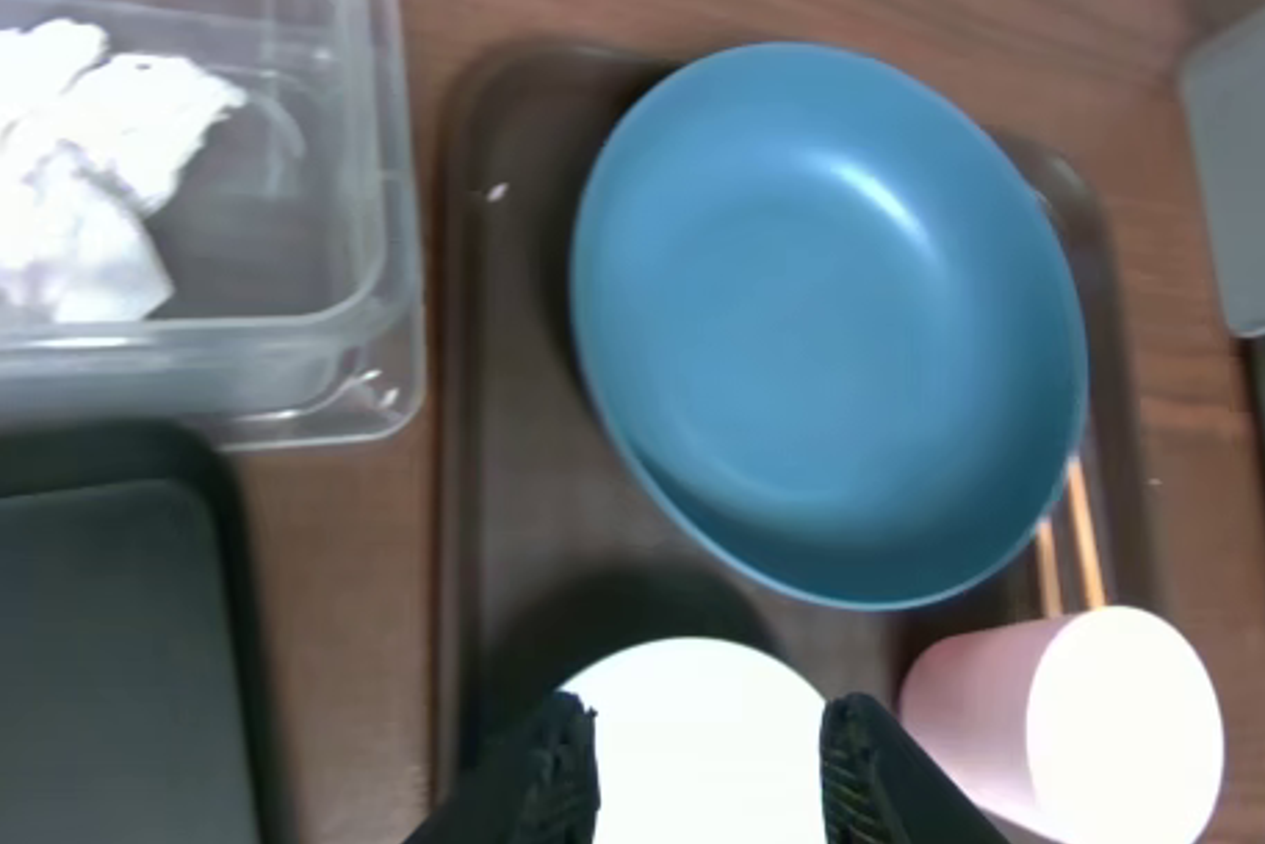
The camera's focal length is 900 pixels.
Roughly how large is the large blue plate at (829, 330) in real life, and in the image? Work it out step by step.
Physical size ≈ 19.9 cm
Opposite edges: (622, 118), (1031, 527)
Size in pixels = √((1031 − 622)² + (527 − 118)²) = 578 px
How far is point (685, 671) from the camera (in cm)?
27.2
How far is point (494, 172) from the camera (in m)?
0.319
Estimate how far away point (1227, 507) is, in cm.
43.5
